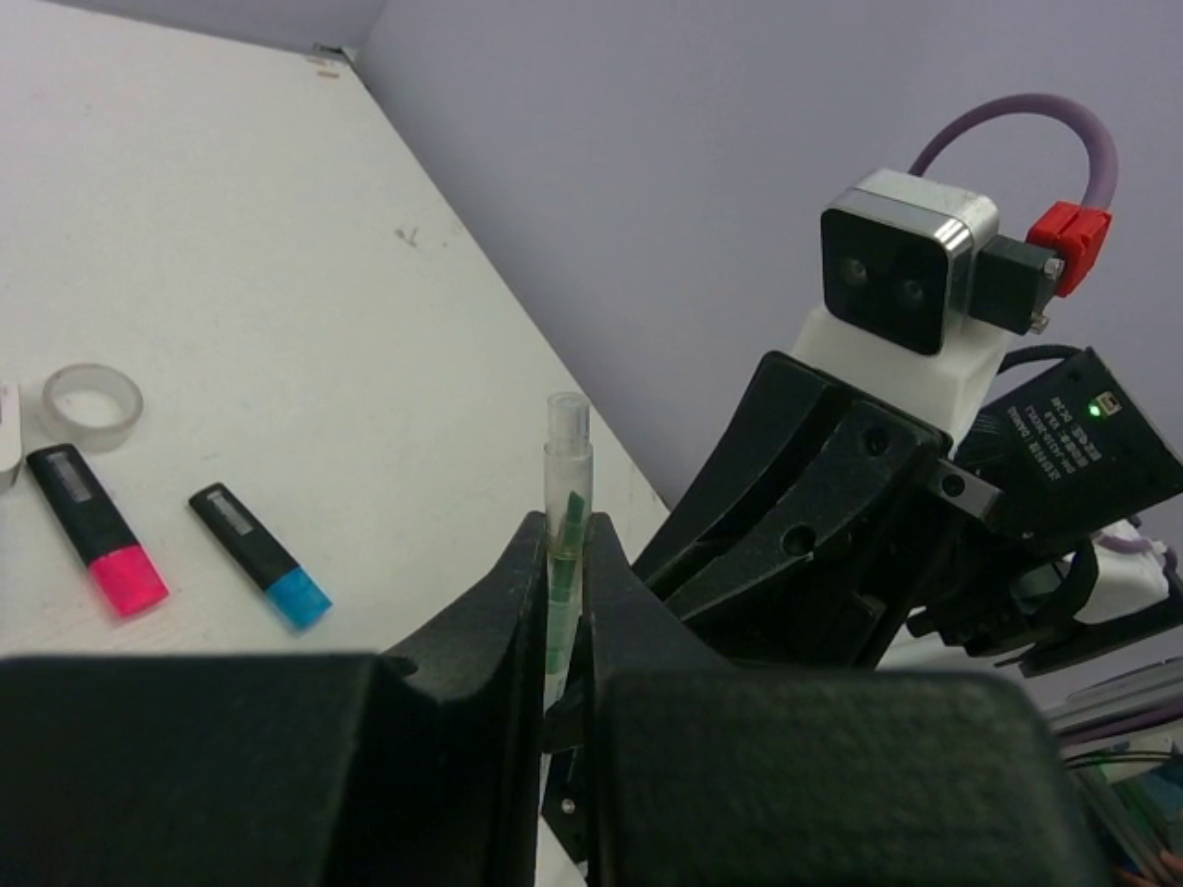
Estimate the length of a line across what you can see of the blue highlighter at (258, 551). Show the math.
Actual size ≈ 10.5 cm
Opposite edges: (207, 489), (316, 621)
Size in the image = √((316 − 207)² + (621 − 489)²) = 171 px
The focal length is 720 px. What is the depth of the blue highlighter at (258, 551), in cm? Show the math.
Distance = focal length × actual size ÷ size in the image = 720 × 10.5 ÷ 171 = 44.2 cm
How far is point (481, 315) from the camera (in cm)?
73.6
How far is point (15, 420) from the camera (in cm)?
37.4
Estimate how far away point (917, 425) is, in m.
0.192
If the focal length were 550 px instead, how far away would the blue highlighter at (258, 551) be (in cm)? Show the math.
Distance = focal length × actual size ÷ size in the image = 550 × 10.5 ÷ 171 = 33.8 cm
